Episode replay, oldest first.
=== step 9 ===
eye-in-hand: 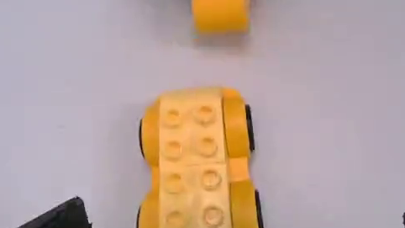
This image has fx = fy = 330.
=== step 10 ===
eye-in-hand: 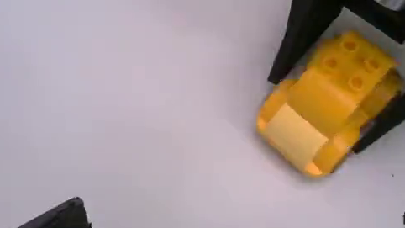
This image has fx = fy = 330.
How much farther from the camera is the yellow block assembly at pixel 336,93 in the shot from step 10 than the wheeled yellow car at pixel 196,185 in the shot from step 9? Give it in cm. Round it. 3
